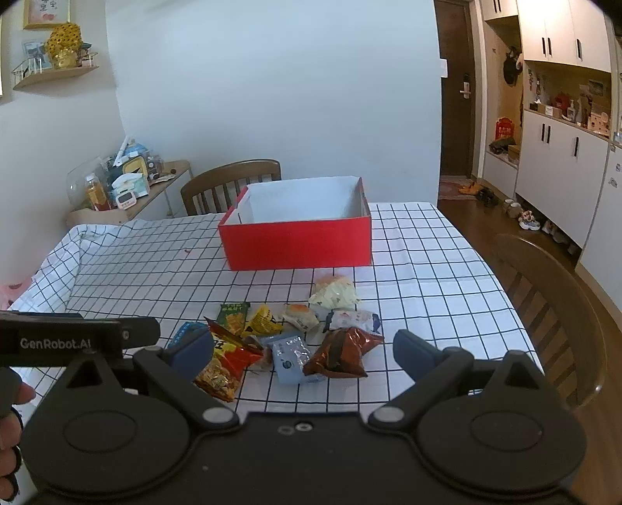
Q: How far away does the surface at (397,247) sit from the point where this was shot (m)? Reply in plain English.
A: Its depth is about 0.58 meters.
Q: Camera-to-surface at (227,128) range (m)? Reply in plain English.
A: The camera is 1.24 meters from the surface at (227,128).
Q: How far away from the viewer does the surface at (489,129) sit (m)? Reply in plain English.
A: That's 2.36 meters.
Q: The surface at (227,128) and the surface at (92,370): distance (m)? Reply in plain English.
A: Looks like 1.39 meters.
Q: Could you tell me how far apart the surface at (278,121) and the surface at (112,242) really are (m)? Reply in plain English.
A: That's roughly 0.89 meters.
